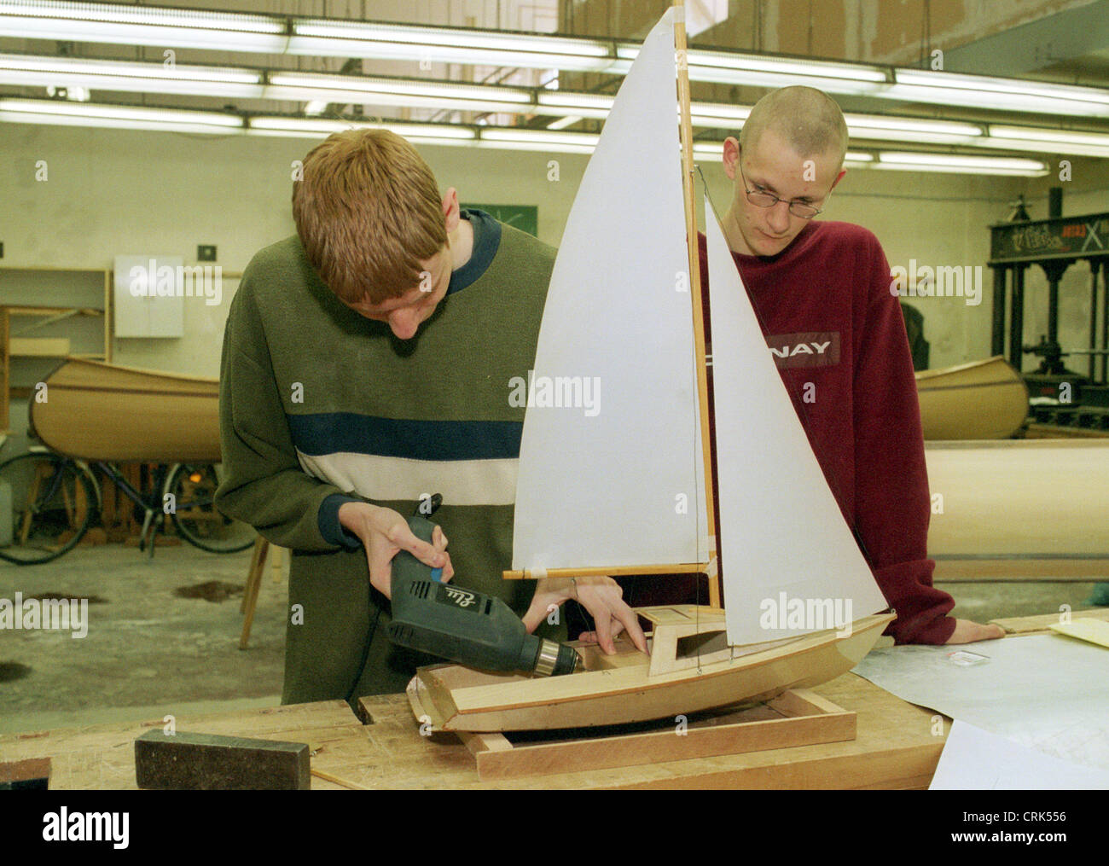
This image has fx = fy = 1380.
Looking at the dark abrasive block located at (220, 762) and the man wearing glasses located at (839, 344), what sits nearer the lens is the dark abrasive block.
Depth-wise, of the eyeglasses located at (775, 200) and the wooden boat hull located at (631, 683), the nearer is the wooden boat hull.
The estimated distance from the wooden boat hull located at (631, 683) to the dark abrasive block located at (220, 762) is fifty-three centimetres.
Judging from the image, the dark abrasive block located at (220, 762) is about twenty-one centimetres long.
